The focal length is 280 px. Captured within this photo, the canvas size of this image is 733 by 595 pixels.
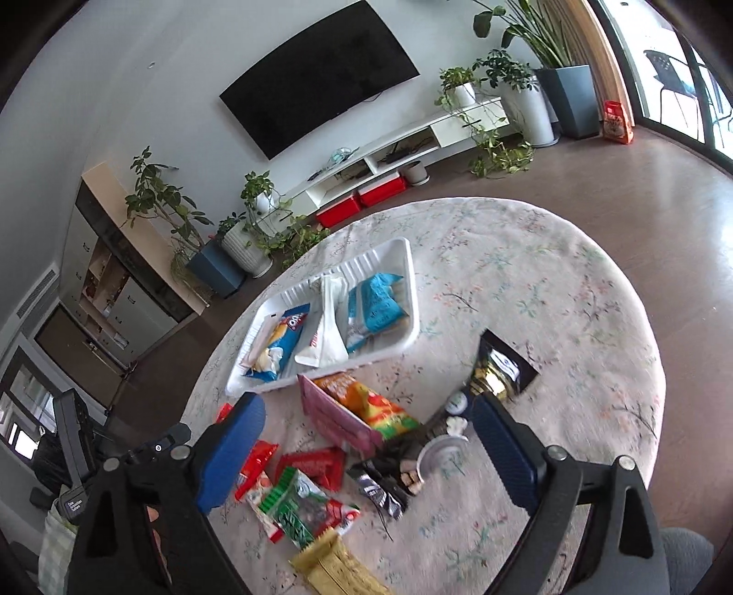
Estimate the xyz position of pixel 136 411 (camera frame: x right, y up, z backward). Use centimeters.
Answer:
(-258.8, -104.2, -221.8)

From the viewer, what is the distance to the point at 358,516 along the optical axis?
0.569 ft

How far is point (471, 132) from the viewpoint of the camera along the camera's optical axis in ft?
4.712

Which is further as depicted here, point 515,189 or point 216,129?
point 216,129

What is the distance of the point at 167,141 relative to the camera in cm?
166.5

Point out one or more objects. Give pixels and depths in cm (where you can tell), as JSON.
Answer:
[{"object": "green-and-red packet", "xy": [303, 508], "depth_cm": 18.6}, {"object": "yellow packet", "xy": [335, 572]}]

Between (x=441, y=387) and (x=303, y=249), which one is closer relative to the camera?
(x=441, y=387)

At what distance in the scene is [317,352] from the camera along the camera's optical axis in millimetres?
283

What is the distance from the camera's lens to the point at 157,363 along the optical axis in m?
2.670

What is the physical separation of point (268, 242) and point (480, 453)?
2.229m

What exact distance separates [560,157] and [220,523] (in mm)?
2101

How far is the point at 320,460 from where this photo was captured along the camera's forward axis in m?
0.214

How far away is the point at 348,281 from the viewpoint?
1.327 feet

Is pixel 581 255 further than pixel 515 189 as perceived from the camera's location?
No

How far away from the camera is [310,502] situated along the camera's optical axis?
0.186 m

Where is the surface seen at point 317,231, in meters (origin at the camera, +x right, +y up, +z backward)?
(-0.386, 0.664, -2.058)

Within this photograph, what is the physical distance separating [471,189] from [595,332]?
1.537m

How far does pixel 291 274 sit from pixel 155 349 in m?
3.893
